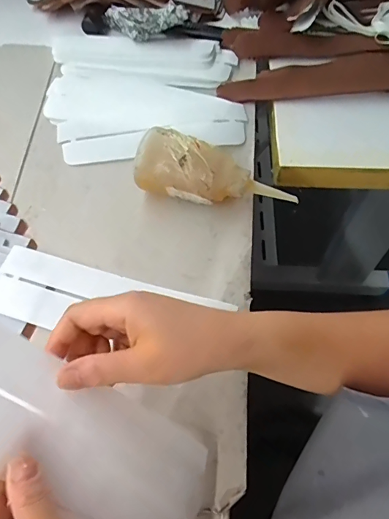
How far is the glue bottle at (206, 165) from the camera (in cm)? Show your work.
Edges: (134, 161), (297, 198)
True size ≈ 16.7 cm
Size in pixels = √((297 - 134)² + (198 - 161)²) = 167 px
Focal length ≈ 410 px
Depth = focal length × true size / size in pixels = 410 × 16.7 / 167 = 41.0 cm
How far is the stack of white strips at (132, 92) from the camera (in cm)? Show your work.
Edges: (45, 99), (228, 78)
True size ≈ 23.4 cm
Size in pixels = √((228 - 45)² + (99 - 78)²) = 184 px
Depth = focal length × true size / size in pixels = 410 × 23.4 / 184 = 52.1 cm
